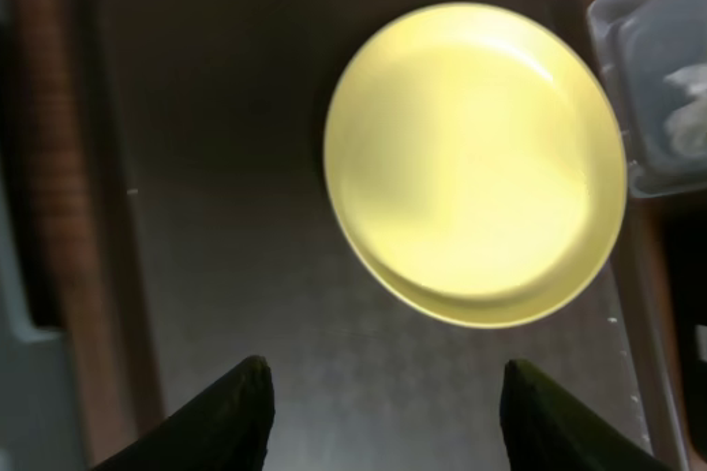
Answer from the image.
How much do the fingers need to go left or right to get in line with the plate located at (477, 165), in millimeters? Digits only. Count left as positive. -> -58
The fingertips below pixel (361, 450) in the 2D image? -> no
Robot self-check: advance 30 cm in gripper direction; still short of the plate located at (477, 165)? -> no
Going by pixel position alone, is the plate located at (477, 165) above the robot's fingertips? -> yes
